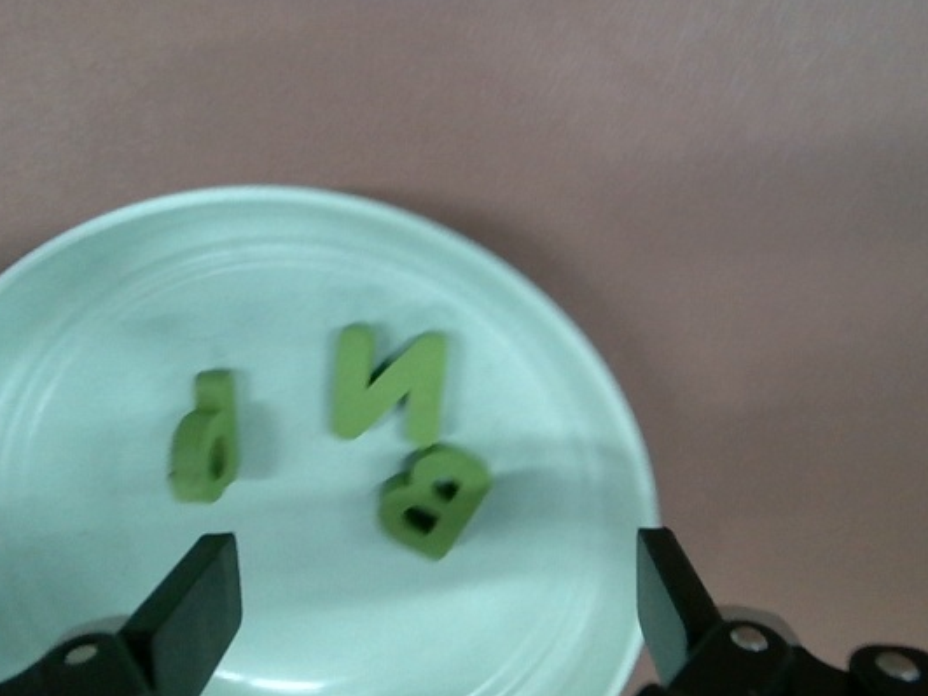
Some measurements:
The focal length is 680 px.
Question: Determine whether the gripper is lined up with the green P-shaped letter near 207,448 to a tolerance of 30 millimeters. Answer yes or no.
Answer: no

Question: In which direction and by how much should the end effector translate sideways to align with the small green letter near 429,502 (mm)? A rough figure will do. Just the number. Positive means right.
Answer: -4

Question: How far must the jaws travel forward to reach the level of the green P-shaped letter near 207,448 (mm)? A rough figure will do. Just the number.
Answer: 12

